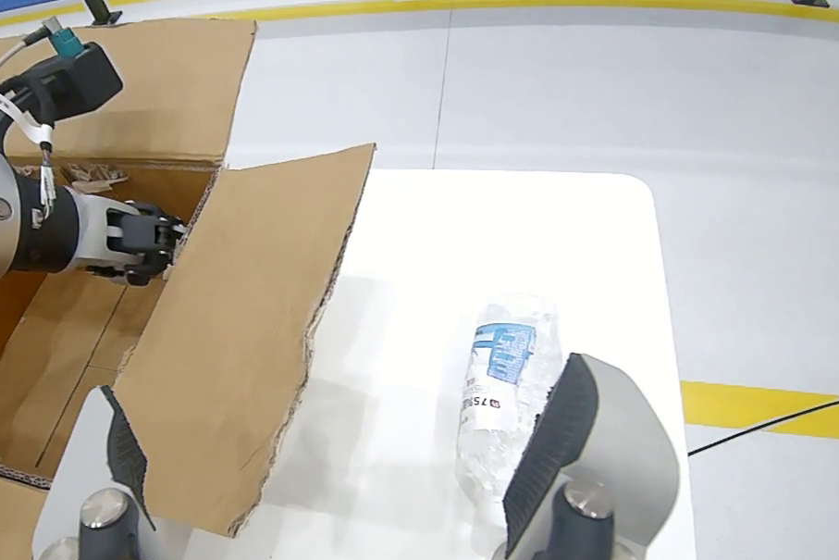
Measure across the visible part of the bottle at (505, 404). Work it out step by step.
Real size ≈ 17.7 cm
Endpoints: (479, 514), (531, 295)
Size in pixels = √((531 − 479)² + (514 − 295)²) = 225 px
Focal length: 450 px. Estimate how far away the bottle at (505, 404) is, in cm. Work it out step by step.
Depth = focal length × real size / size in pixels = 450 × 17.7 / 225 = 35.4 cm
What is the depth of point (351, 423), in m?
0.39
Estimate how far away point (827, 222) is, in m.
1.10
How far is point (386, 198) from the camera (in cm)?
49.6
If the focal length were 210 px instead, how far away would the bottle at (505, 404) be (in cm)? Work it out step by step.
Depth = focal length × real size / size in pixels = 210 × 17.7 / 225 = 16.5 cm
